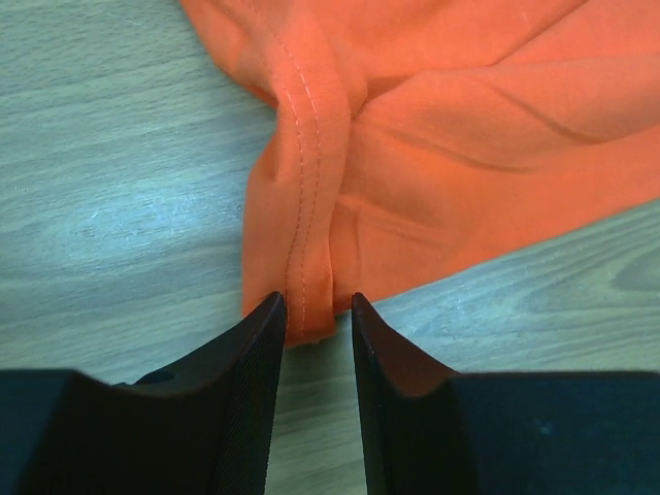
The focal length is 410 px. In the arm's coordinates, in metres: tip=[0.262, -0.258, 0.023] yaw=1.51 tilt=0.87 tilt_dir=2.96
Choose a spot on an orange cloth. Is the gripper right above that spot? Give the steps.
Orange cloth: at (455, 133)
Where the gripper would land: (315, 303)
Error right in the image ~ 0.054 m
Error up in the image ~ 0.064 m
Image right, in the arm's axes = (cos(yaw), sin(yaw)) = (cos(1.51), sin(1.51)) = (0.061, 0.998)
Image up, in the arm's axes = (-sin(yaw), cos(yaw)) = (-0.998, 0.061)
Move = error right * image right + error up * image up = 0.054 * (0.061, 0.998) + 0.064 * (-0.998, 0.061) = (-0.061, 0.058) m
Target = tip + move = (0.262, -0.258) + (-0.061, 0.058) = (0.201, -0.200) m
Length of the move = sqrt((-0.061)**2 + 0.058**2) = 0.084 m
Lined up (within 0.02 m)? 0.084 >= 0.02, so no
